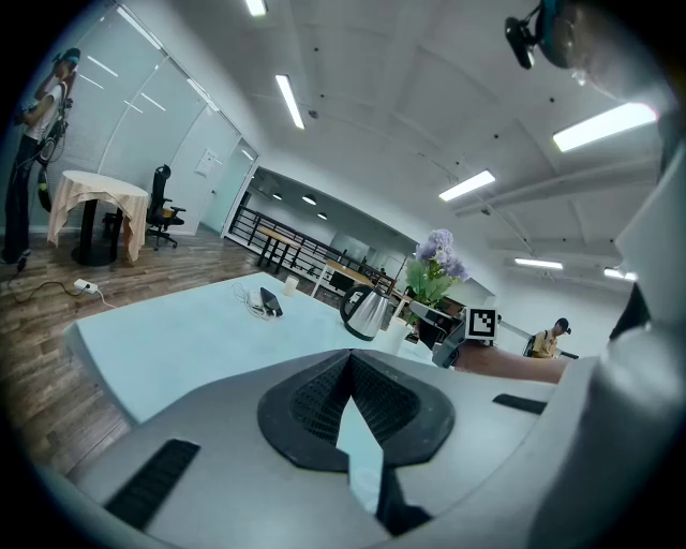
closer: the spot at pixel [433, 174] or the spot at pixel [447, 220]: The spot at pixel [433, 174]
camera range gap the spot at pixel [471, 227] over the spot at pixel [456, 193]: 1.4 m
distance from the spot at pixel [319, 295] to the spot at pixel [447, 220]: 3.8 m
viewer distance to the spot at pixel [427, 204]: 3.7 m
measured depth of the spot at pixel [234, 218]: 4.0 m
